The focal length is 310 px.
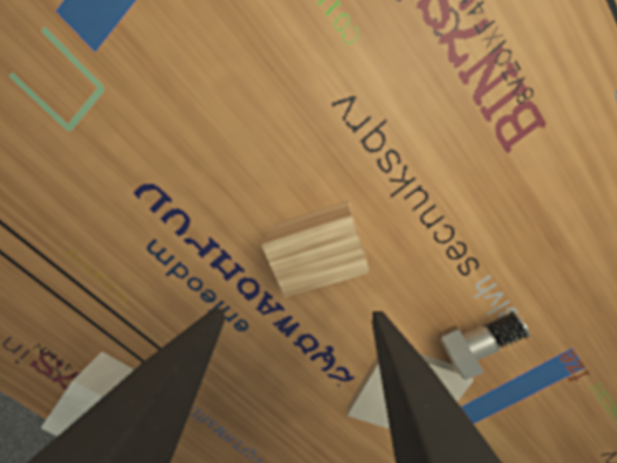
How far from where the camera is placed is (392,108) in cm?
17.6

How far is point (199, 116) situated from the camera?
188 mm

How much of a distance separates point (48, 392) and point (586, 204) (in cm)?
44.0

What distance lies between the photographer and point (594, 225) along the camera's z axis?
18.8 centimetres

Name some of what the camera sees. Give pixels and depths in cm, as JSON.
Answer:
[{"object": "bolt", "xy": [482, 343], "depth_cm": 19.9}, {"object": "block", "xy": [316, 248], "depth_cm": 17.2}]

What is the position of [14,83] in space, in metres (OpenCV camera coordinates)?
(-0.168, -0.086, 0.192)

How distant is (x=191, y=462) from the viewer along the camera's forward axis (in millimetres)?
299

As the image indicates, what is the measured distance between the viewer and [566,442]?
25.4cm

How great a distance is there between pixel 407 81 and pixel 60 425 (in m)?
0.348

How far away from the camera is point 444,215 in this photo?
195 mm

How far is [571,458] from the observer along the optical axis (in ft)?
0.855

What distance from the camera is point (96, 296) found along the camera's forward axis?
24.0cm

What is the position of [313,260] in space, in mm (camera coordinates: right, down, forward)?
(4, 16, 175)
